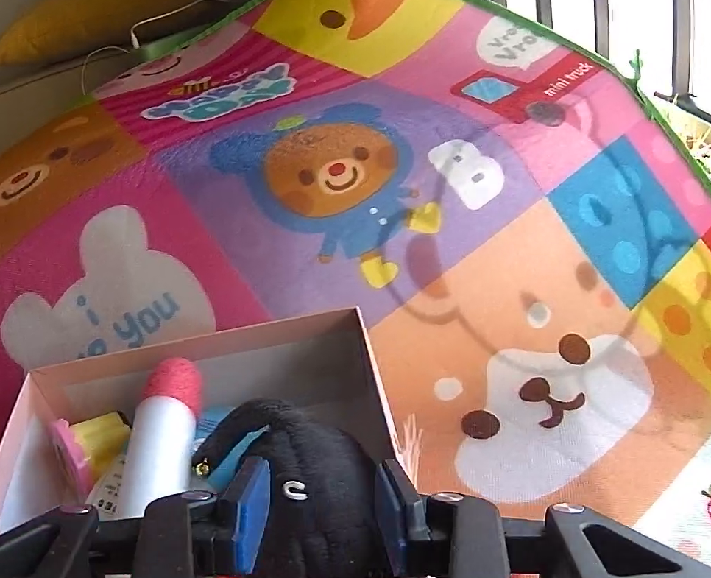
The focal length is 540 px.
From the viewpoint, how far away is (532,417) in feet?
0.974

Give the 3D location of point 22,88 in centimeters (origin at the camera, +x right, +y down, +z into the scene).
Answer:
(-58.2, -37.4, 80.4)

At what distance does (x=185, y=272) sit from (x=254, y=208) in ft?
0.190

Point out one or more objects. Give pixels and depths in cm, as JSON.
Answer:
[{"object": "plush", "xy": [313, 492], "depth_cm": 19.1}]

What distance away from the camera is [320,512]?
0.613 ft

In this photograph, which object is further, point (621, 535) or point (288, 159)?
point (288, 159)

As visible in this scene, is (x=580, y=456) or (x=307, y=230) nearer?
(x=580, y=456)

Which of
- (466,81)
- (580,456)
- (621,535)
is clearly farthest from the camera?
(466,81)

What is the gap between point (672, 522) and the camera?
230 mm

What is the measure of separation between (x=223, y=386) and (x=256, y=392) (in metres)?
0.018

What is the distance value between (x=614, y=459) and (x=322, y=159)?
25.1 cm

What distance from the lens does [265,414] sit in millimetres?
220

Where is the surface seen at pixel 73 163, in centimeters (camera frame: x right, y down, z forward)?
(-21.3, -10.1, 37.5)

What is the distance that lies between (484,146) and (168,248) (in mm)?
215

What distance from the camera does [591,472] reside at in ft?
0.862

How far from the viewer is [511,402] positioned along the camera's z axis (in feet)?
1.008

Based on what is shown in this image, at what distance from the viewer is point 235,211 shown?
1.095 ft

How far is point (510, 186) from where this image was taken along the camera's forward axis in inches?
13.60
